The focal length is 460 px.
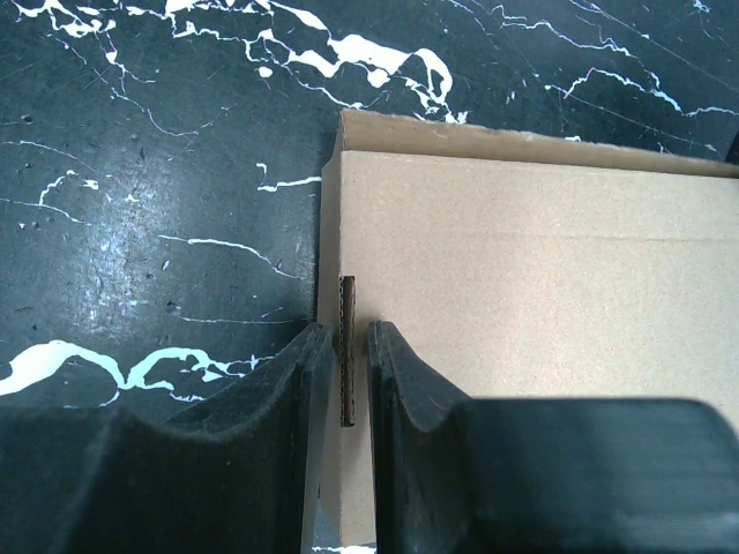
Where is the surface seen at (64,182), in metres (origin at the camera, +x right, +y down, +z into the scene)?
(-0.104, -0.033, 0.153)

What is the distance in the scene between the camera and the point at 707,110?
0.717ft

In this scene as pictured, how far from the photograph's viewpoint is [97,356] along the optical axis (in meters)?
0.158

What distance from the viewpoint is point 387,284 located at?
149 mm

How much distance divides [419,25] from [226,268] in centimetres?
12.3

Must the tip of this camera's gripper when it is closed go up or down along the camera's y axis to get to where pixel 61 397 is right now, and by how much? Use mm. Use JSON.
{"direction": "down", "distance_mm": 23}

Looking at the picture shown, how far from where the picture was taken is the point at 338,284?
146 millimetres

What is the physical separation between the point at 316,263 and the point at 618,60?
0.545ft

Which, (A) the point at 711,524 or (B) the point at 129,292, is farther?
(B) the point at 129,292

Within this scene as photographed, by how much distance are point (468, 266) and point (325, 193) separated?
0.058m

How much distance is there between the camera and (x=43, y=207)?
0.497 ft

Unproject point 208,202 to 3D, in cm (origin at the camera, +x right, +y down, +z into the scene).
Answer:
(-5.9, -2.9, 16.5)

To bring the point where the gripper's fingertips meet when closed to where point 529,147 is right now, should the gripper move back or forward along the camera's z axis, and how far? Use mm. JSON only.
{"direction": "forward", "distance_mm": 25}

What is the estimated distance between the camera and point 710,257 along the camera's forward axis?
181 mm

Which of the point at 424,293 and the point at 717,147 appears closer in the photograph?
the point at 424,293

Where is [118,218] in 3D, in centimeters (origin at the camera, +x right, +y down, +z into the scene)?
(-8.8, -2.2, 15.7)

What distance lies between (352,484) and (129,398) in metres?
0.085

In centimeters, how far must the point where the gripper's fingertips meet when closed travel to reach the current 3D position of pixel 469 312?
4.3

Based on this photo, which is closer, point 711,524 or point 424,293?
point 711,524

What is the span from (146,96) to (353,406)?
12.9cm

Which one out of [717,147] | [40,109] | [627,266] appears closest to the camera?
[40,109]

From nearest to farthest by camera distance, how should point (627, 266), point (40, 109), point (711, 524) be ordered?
1. point (711, 524)
2. point (40, 109)
3. point (627, 266)

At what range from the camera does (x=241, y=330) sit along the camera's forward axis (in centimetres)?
16.9

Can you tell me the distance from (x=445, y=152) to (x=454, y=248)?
0.123ft

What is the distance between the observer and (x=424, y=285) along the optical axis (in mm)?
152

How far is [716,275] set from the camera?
18.2cm

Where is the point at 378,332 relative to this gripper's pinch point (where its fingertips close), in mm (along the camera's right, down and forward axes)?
(10, -2, -17)
